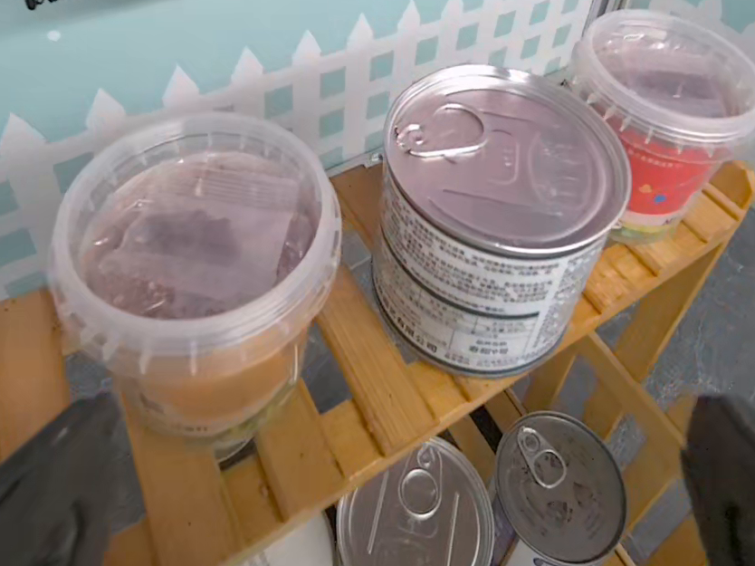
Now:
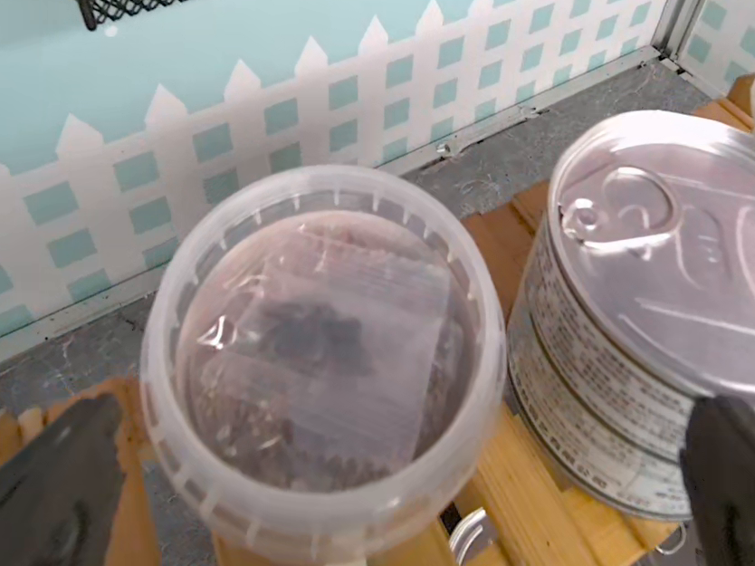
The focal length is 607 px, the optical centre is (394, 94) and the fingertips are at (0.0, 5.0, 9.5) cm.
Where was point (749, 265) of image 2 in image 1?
[533, 168]
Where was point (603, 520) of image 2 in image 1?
[438, 383]
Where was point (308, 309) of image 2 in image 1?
[186, 216]
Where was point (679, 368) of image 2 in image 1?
[467, 228]
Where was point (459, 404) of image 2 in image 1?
[301, 259]
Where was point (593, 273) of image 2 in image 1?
[414, 172]
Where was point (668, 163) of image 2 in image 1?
[485, 102]
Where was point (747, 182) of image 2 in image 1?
[542, 113]
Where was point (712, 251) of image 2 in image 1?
[508, 158]
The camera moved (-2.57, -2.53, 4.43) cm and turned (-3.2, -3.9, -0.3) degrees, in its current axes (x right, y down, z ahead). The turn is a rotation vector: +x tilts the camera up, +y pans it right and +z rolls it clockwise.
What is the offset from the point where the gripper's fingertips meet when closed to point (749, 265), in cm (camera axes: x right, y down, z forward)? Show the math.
Same point in image 1: (533, 168)
Lens distortion: small
Without the rotation = (533, 168) rotated by (3.2, 3.9, 0.3) degrees = (576, 136)
Parallax in x = 576 - 749 = -173 px
Pixels from centre = 576 - 394 = 182 px
Depth = (focal length · move right - pixels from centre · move ahead) / parallax = (607 · (-2.57) - 182 · 4.43) / (-173) = (-1559.99 - 806.26) / (-173) = -2366.25 / (-173) = 13.7 cm
Right of the camera ≈ 8.0 cm
Down from the camera ≈ 3.6 cm
Offset = (right, down, depth) - fingertips = (8.0, 3.6, 13.7) - (0.0, 5.0, 9.5) = (8.0, -1.4, 4.2) cm
Between the fingers? no
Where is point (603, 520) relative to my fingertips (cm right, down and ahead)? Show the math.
Same point in image 1: (438, 383)
Lens distortion: small
Without the rotation = (438, 383) rotated by (3.2, 3.9, 0.3) degrees = (477, 345)
Parallax in y = 345 - 520 = -175 px
Pixels from centre = 345 - 94 = 251 px
Depth = (focal length · move down - pixels from centre · move ahead) / parallax = (607 · (-2.53) - 251 · 4.43) / (-175) = (-1535.71 - 1111.93) / (-175) = -2647.64 / (-175) = 15.1 cm
Right of the camera ≈ 5.2 cm
Down from the camera ≈ 9.9 cm
Offset = (right, down, depth) - fingertips = (5.2, 9.9, 15.1) - (0.0, 5.0, 9.5) = (5.2, 4.9, 5.6) cm
Between the fingers? no
